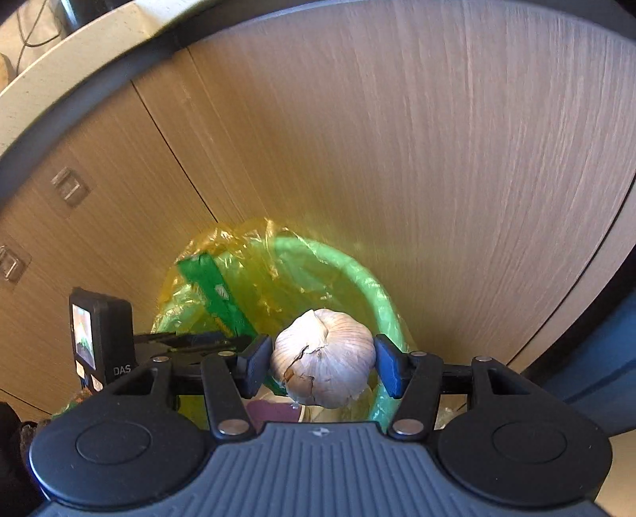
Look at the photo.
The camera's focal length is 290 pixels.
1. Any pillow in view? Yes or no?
no
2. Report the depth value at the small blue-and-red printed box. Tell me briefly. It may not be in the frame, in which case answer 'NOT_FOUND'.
NOT_FOUND
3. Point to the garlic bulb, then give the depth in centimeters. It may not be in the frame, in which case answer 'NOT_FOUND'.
<324, 358>, 11.2 centimetres
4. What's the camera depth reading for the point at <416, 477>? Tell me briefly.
The point at <416, 477> sits about 4.3 centimetres away.
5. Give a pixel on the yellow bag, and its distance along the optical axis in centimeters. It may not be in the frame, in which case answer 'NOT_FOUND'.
<247, 247>, 35.5 centimetres
